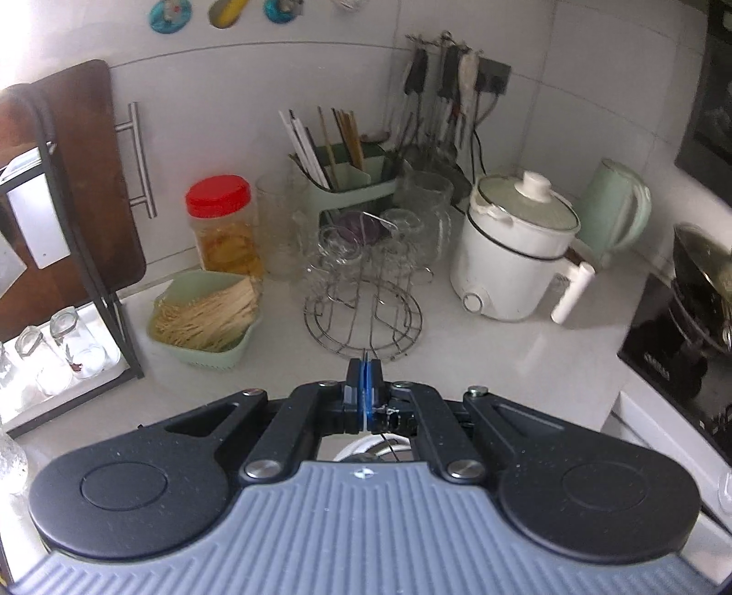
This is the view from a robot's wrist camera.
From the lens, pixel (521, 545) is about 3.8 cm away.
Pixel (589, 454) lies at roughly 5.6 cm from the camera.
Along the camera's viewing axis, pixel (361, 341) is 45.6 cm out.
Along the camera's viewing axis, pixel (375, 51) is 48.3 cm out.
